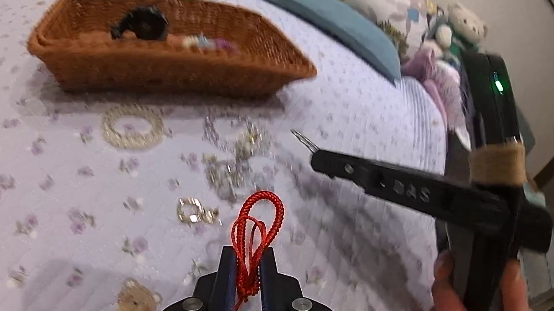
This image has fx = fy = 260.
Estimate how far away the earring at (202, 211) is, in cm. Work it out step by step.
True size ≈ 2.7 cm
Opposite edges: (177, 211), (217, 211)
Size in the image = 217 - 177 = 40 px
Depth = focal length × true size / size in the image = 260 × 2.7 / 40 = 17.6 cm
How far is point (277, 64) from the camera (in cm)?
22.3
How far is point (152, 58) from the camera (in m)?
0.166
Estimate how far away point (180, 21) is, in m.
0.291
